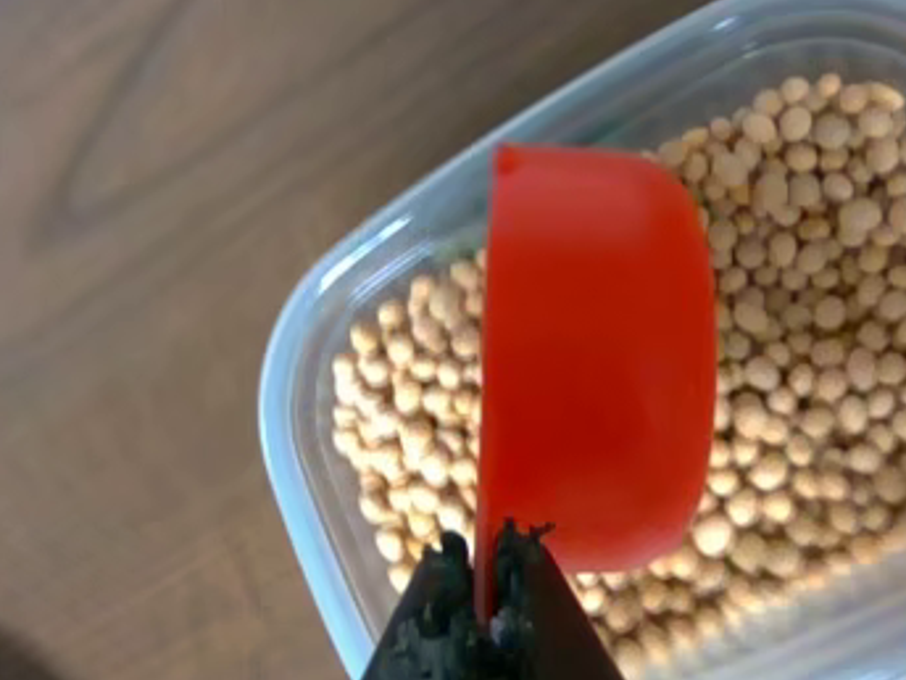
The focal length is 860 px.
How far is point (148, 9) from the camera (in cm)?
30.5
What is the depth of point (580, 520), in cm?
10.1
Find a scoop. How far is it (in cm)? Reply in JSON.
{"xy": [596, 299], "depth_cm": 10.2}
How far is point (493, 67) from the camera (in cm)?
25.3
